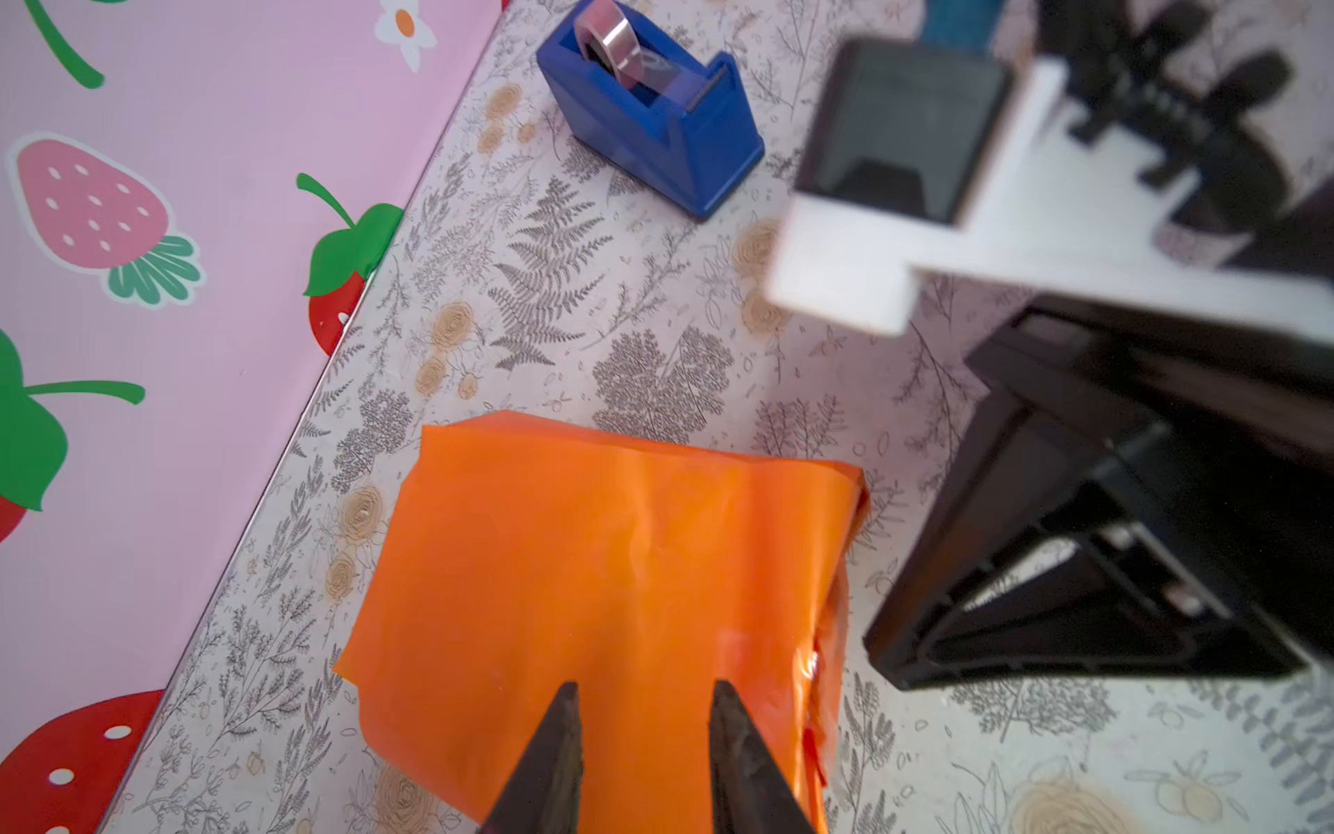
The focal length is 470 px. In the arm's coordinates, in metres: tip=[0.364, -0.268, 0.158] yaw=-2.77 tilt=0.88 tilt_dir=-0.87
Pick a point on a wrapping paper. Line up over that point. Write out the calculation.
Wrapping paper: pixel (636, 568)
Going straight down, the gripper lands at: (724, 667)
Error right in the image ≈ -0.030 m
Error up in the image ≈ 0.030 m
Image right, in the arm's axes = (cos(yaw), sin(yaw)) = (cos(-2.77), sin(-2.77)) = (-0.932, -0.363)
Image up, in the arm's axes = (-sin(yaw), cos(yaw)) = (0.363, -0.932)
Move = error right × image right + error up × image up = -0.030 × (-0.932, -0.363) + 0.030 × (0.363, -0.932) = (0.039, -0.017) m
New position = tip + move = (0.364, -0.268) + (0.039, -0.017) = (0.403, -0.285) m
Length of the move = √(0.039² + (-0.017)²) = 0.043 m
Lined up before the move (within 0.02 m)? 0.043 ≥ 0.02, so no
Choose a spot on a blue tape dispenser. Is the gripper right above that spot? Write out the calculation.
Blue tape dispenser: pixel (660, 111)
Going straight down, the gripper lands at: (724, 667)
Error right in the image ≈ -0.026 m
Error up in the image ≈ 0.268 m
Image right, in the arm's axes = (cos(yaw), sin(yaw)) = (cos(-2.77), sin(-2.77)) = (-0.932, -0.363)
Image up, in the arm's axes = (-sin(yaw), cos(yaw)) = (0.363, -0.932)
Move = error right × image right + error up × image up = -0.026 × (-0.932, -0.363) + 0.268 × (0.363, -0.932) = (0.122, -0.240) m
New position = tip + move = (0.364, -0.268) + (0.122, -0.240) = (0.486, -0.508) m
Length of the move = √(0.122² + (-0.240)²) = 0.269 m
Lined up (within 0.02 m)? 0.269 ≥ 0.02, so no
